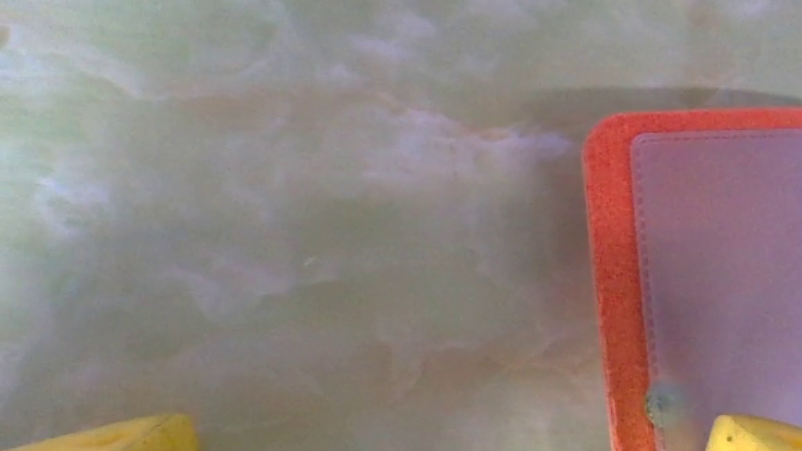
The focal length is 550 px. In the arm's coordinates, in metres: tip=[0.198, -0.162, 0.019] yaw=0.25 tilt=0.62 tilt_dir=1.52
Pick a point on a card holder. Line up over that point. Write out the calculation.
Card holder: pixel (748, 323)
Spot straight below the gripper: (440, 398)
Error right in the image ≈ 0.064 m
Error up in the image ≈ 0.015 m
Image right, in the arm's axes = (cos(yaw), sin(yaw)) = (cos(0.25), sin(0.25)) = (0.969, 0.247)
Image up, in the arm's axes = (-sin(yaw), cos(yaw)) = (-0.247, 0.969)
Move = error right × image right + error up × image up = 0.064 × (0.969, 0.247) + 0.015 × (-0.247, 0.969) = (0.058, 0.030) m
Target = tip + move = (0.198, -0.162) + (0.058, 0.030) = (0.256, -0.132) m
Distance to move = √(0.058² + 0.030²) = 0.065 m
Already lined up (within 0.02 m)? 0.065 ≥ 0.02, so no
